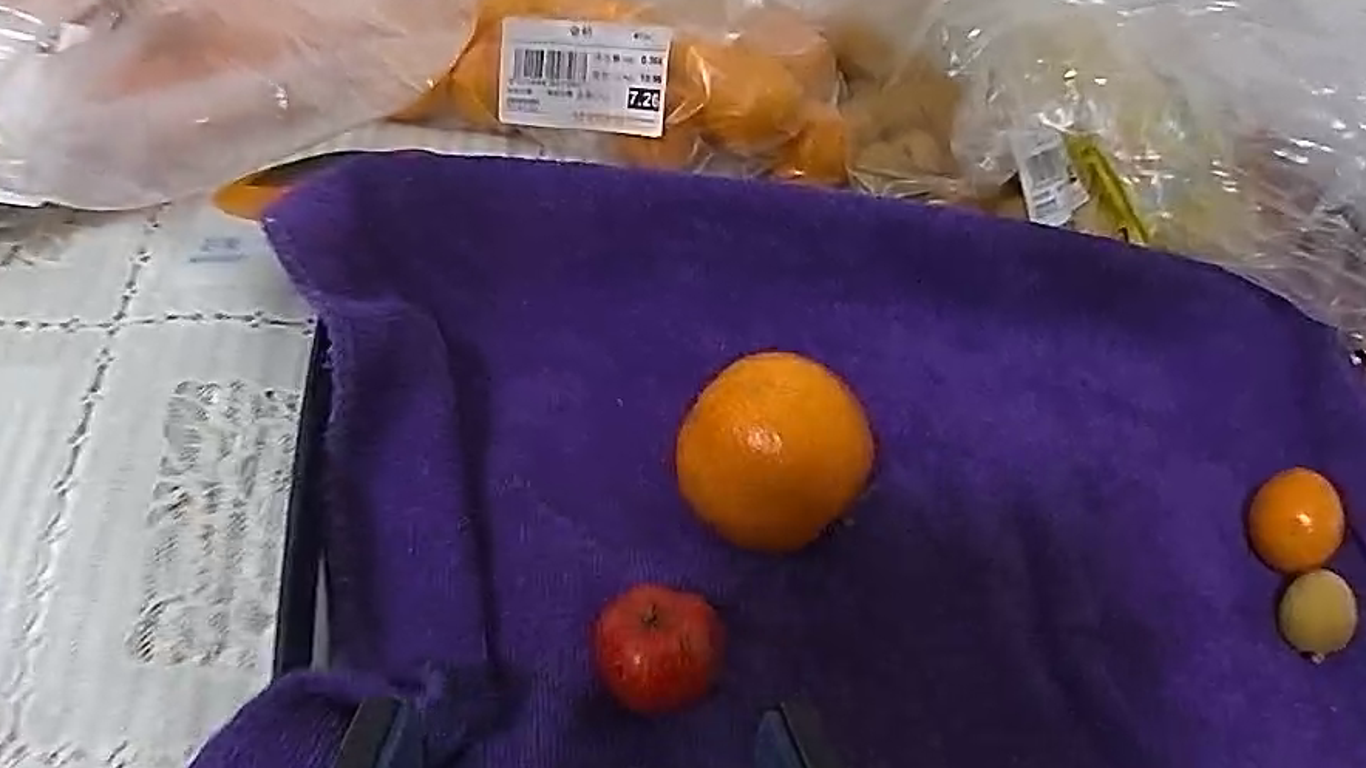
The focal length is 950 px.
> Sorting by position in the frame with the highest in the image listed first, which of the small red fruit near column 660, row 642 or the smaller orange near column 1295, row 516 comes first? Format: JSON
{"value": "the smaller orange"}
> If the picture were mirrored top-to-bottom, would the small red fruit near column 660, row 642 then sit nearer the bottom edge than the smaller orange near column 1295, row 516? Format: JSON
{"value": "no"}
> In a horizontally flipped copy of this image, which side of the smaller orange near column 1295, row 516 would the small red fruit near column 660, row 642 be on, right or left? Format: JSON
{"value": "right"}
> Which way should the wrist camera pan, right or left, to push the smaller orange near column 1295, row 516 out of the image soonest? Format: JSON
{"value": "left"}
